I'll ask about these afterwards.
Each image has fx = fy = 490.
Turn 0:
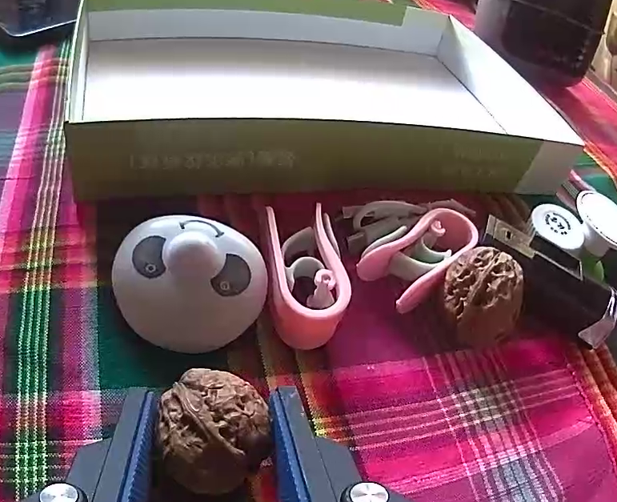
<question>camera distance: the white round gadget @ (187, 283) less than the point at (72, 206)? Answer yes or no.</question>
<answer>yes</answer>
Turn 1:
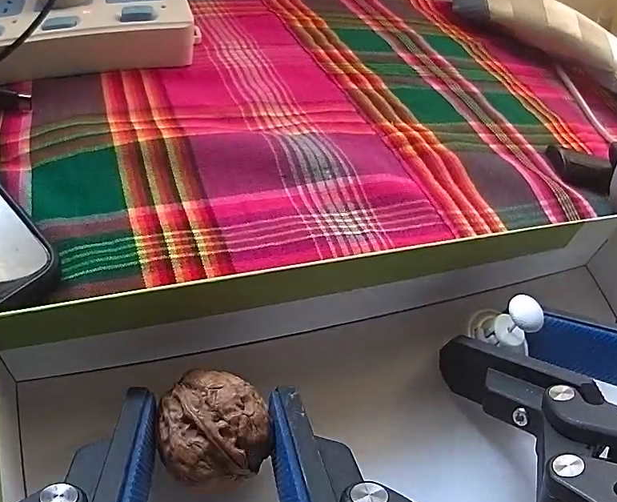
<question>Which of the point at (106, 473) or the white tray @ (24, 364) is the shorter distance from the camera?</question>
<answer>the point at (106, 473)</answer>
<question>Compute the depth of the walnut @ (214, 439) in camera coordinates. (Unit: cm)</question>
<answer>9.9 cm</answer>
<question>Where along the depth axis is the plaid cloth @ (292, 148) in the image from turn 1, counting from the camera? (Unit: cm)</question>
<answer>21.2 cm</answer>
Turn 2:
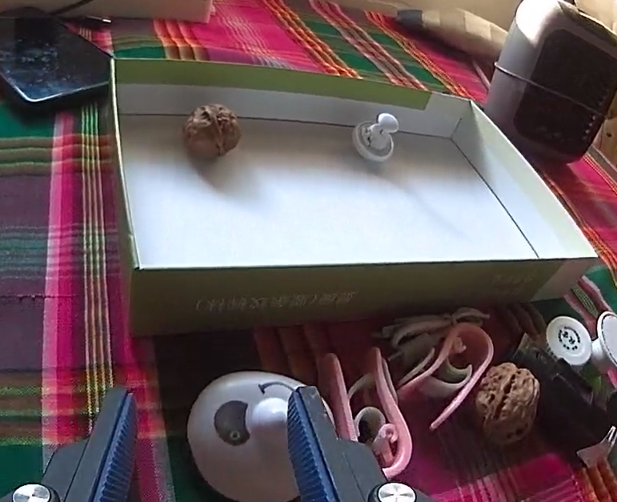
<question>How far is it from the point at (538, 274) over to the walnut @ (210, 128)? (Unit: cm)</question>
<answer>17.4 cm</answer>
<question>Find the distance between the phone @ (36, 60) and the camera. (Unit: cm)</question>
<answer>25.7 cm</answer>
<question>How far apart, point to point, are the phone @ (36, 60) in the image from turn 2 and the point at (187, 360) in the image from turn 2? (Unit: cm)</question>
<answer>22.3 cm</answer>
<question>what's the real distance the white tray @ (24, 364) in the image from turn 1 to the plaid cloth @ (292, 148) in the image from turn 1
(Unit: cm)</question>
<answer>14.2 cm</answer>
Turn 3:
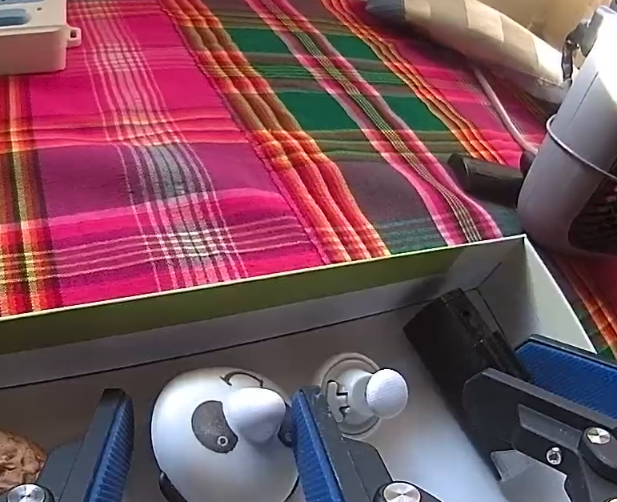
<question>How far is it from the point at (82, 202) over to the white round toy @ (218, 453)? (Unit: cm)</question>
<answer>10.7 cm</answer>
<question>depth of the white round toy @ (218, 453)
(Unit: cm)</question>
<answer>10.6 cm</answer>
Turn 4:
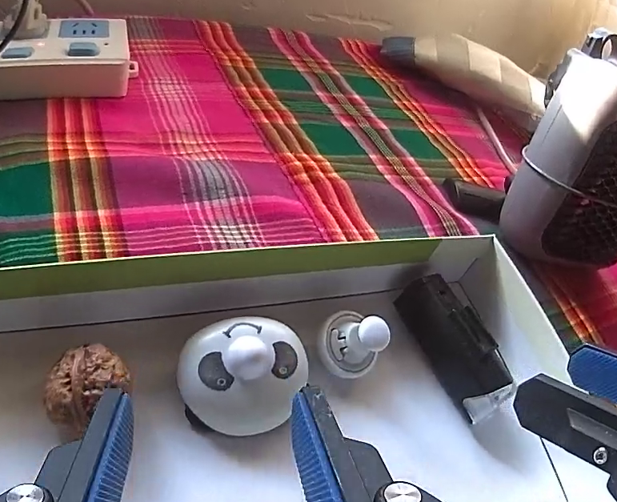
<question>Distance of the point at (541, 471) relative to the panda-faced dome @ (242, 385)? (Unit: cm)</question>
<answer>14.6 cm</answer>
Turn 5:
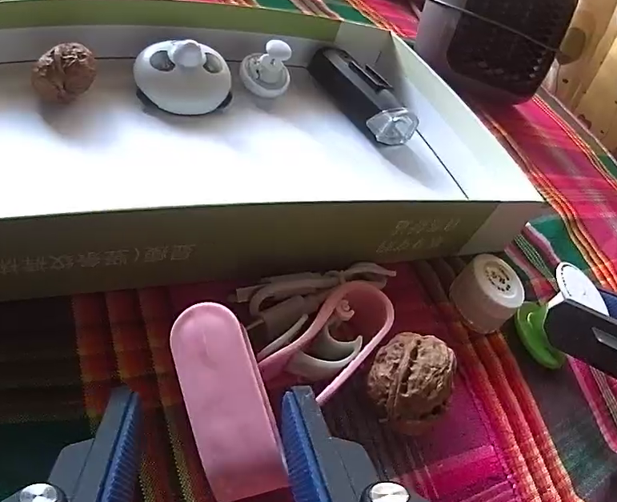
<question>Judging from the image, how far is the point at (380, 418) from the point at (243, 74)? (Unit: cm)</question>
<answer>17.1 cm</answer>
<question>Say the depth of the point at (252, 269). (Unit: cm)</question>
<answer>15.7 cm</answer>
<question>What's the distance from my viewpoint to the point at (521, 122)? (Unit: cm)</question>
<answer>36.7 cm</answer>
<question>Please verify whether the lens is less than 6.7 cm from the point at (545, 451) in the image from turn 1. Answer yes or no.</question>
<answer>no</answer>
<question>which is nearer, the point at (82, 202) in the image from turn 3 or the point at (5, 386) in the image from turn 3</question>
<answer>the point at (5, 386) in the image from turn 3</answer>
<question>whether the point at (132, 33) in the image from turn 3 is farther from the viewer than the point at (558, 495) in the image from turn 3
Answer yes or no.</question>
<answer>yes</answer>
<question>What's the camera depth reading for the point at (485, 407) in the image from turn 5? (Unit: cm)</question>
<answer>16.6 cm</answer>
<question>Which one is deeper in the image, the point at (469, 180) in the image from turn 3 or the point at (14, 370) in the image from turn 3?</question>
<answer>the point at (469, 180) in the image from turn 3</answer>
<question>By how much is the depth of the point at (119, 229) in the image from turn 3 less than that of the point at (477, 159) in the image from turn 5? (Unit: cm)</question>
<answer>7.5 cm</answer>
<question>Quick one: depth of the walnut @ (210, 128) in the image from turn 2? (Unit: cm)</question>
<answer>22.7 cm</answer>
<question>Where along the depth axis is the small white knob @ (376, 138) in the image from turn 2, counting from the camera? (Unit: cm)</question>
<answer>27.6 cm</answer>
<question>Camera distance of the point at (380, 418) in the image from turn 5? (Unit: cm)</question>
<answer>13.8 cm</answer>
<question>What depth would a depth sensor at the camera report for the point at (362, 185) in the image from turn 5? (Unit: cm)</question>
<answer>22.1 cm</answer>
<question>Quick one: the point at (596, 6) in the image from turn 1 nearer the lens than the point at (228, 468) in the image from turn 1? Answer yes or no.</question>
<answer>no</answer>
